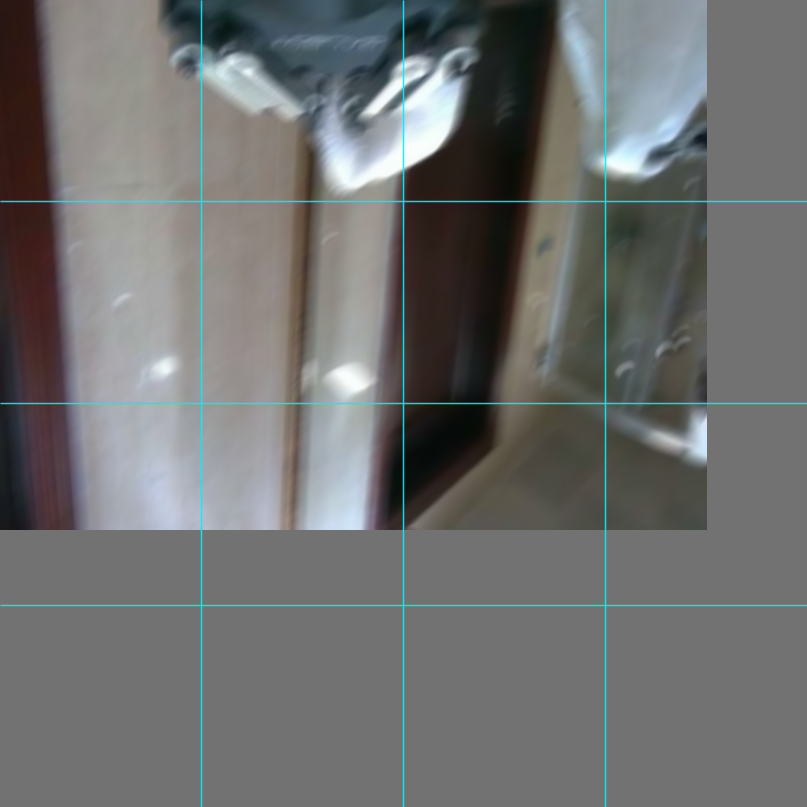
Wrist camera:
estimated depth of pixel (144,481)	74.7 centimeters
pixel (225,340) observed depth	79.5 centimeters
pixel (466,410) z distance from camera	161.6 centimeters
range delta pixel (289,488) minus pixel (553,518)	-83.1 centimeters
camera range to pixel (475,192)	141.4 centimeters
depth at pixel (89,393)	65.2 centimeters
